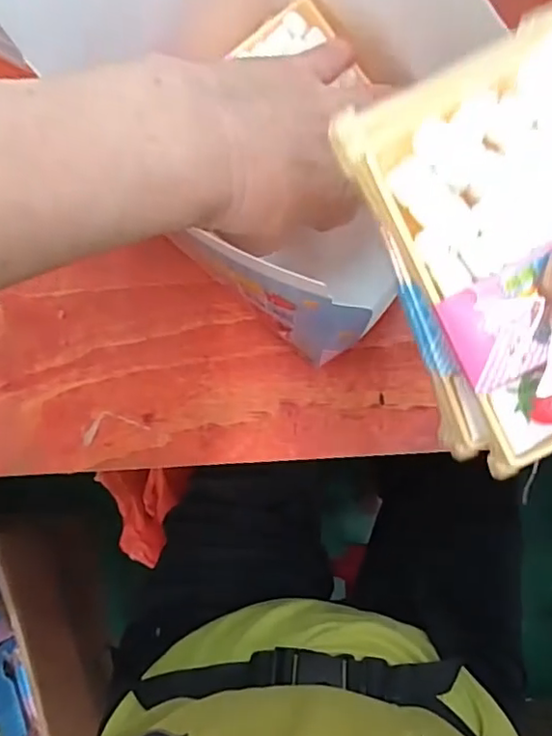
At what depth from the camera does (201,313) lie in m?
0.41

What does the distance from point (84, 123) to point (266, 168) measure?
73 millimetres

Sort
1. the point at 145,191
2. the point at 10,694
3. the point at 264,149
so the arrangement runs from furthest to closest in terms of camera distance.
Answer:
the point at 10,694
the point at 264,149
the point at 145,191

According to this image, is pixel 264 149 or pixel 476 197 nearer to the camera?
pixel 476 197

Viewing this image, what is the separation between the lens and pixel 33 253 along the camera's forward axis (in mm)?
211

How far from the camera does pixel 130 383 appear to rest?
1.350 feet

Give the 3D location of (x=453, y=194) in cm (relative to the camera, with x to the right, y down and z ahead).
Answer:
(6.1, -5.7, 21.0)

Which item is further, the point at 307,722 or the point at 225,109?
the point at 307,722

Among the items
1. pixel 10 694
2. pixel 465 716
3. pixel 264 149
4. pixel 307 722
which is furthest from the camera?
pixel 10 694

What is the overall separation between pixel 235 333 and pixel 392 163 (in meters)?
0.22

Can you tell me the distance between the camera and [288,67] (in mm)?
308

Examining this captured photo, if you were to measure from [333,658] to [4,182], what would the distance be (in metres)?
0.34

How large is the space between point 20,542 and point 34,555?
2.8cm

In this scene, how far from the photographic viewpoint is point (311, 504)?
583 mm

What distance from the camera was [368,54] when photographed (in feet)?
1.14

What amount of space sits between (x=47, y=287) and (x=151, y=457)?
0.13 m

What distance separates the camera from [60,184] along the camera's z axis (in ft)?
0.70

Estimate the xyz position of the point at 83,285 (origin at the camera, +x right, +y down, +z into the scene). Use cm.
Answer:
(-12.3, -4.9, 42.1)

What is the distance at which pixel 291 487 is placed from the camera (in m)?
0.58

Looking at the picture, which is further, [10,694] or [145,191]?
[10,694]

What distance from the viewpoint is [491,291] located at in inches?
8.27

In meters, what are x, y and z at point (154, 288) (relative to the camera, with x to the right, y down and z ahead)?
(-0.077, -0.047, 0.416)

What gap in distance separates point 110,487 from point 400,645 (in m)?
0.30
